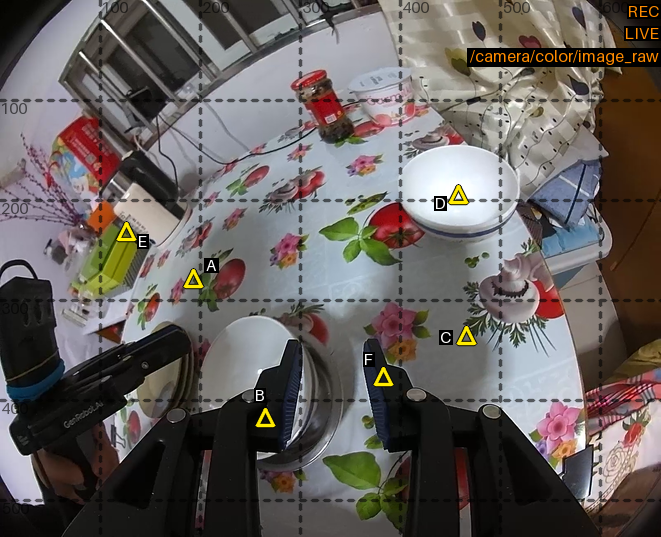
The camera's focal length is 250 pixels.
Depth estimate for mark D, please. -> Roughly 22.3 centimetres
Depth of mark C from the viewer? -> Roughly 18.4 centimetres
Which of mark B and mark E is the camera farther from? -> Mark E
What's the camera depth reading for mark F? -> Roughly 9.1 centimetres
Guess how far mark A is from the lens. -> Roughly 40.1 centimetres
